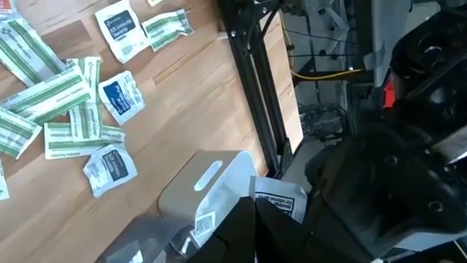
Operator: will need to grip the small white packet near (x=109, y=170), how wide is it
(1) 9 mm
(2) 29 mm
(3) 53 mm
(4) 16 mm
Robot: (3) 53 mm
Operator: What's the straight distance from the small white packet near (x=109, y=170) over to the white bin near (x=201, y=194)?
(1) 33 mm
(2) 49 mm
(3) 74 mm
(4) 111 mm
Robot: (4) 111 mm
